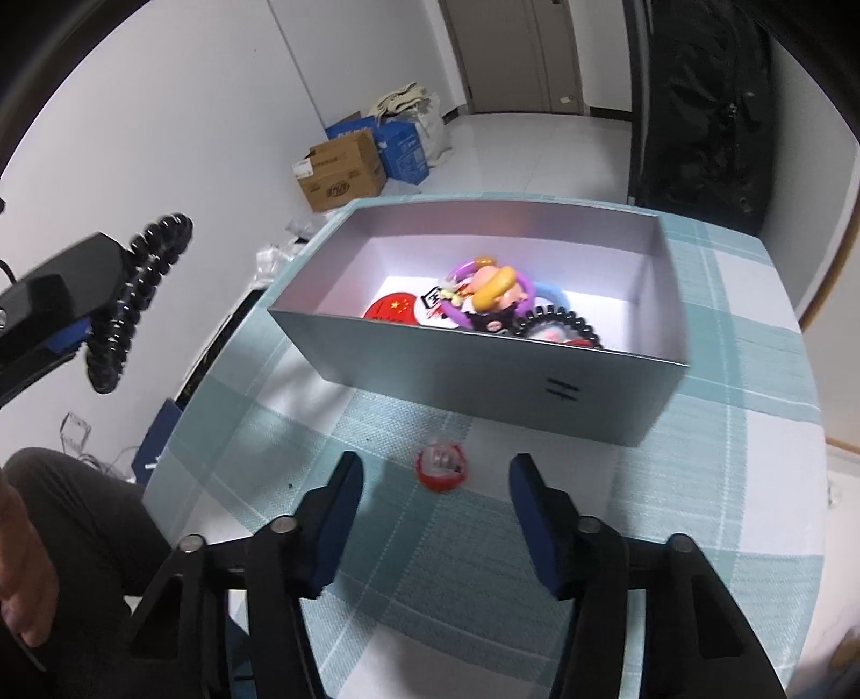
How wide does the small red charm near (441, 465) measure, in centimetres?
approx. 2.2 centimetres
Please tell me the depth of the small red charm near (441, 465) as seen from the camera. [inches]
approx. 5.3 inches
